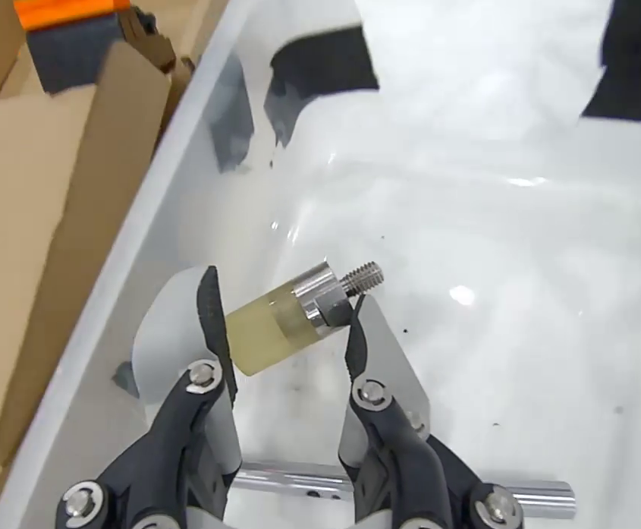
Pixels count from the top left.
please estimate depth for the steel rod at <541, 492>
Roughly is fine.
Depth: 14 cm.
please estimate depth for the spot at pixel <245, 354>
Roughly is fine.
Depth: 14 cm.
please estimate depth for the spot at pixel <542, 470>
Roughly is fine.
Depth: 15 cm.
please estimate depth for the spot at pixel <235, 307>
Roughly is fine.
Depth: 19 cm.
please estimate depth for the spot at pixel <596, 259>
Roughly is fine.
Depth: 18 cm.
